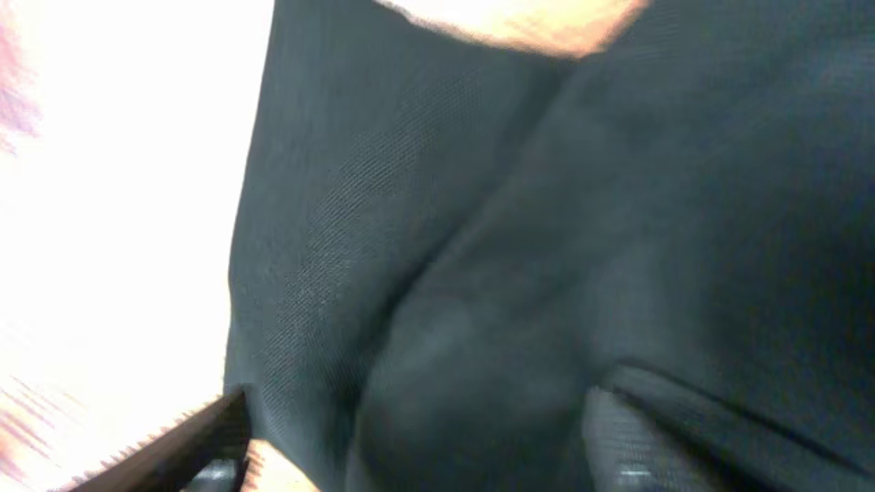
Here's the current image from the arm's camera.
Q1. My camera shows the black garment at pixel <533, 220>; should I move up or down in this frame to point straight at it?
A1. up

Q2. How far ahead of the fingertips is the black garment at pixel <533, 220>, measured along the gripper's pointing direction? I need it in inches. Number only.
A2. 1.4

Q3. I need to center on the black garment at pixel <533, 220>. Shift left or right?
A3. right

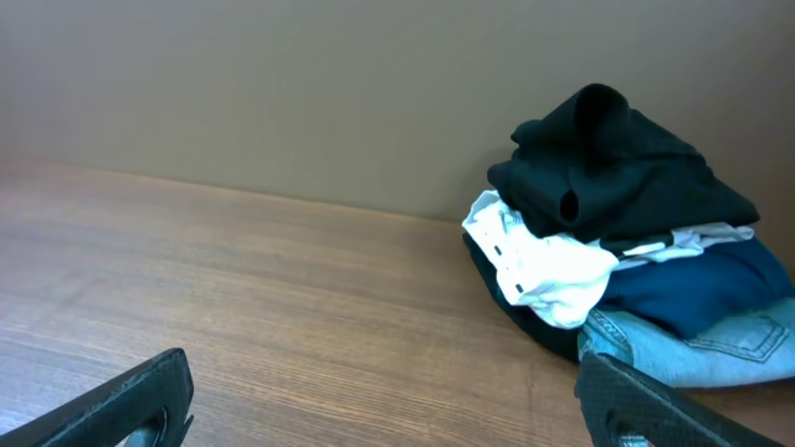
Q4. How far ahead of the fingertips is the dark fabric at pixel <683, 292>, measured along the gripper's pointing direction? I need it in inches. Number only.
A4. 8.3

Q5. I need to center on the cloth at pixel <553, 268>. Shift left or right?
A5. right

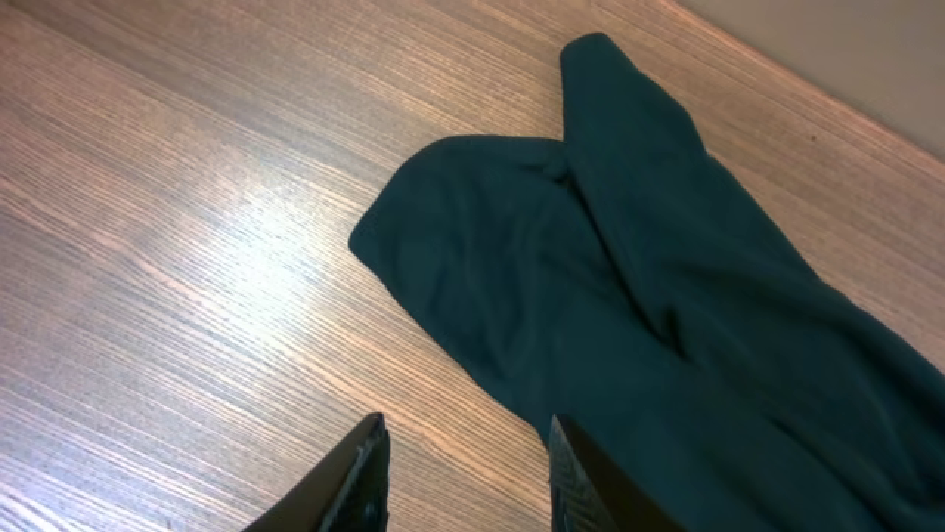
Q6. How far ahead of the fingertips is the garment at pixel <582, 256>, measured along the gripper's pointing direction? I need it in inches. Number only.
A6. 8.6

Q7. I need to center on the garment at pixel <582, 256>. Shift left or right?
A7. right

